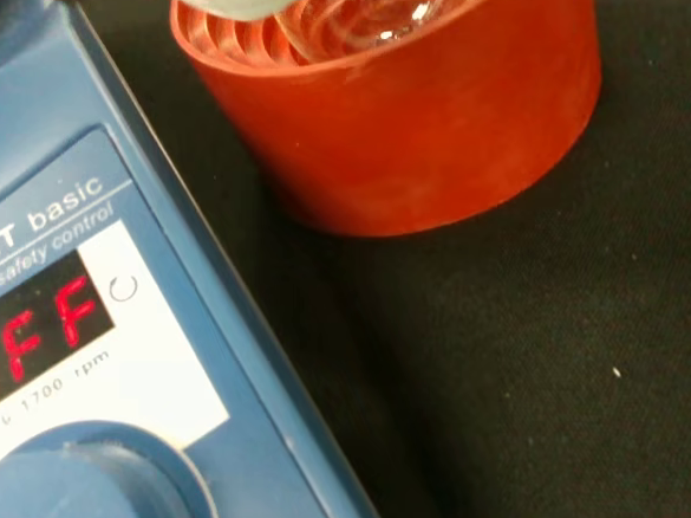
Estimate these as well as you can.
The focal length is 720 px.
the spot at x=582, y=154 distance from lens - 16.4 cm
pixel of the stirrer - x=75, y=383
